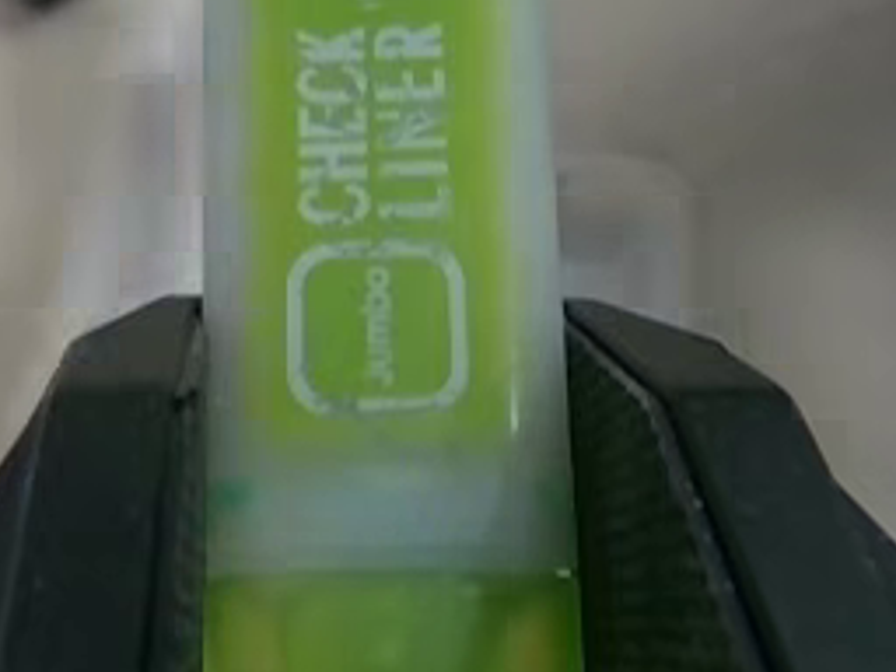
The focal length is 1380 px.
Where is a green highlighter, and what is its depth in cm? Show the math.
Pixel: (369, 215)
Opposite edges: (208, 325), (561, 325)
Size in the image = 561 - 208 = 353 px
Physical size: about 2.3 cm
Distance from the camera = focal length * physical size / size in the image = 1380 * 2.3 / 353 = 9.0 cm
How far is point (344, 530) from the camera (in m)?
0.09
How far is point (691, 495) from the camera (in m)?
0.07
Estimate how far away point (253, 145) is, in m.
0.09
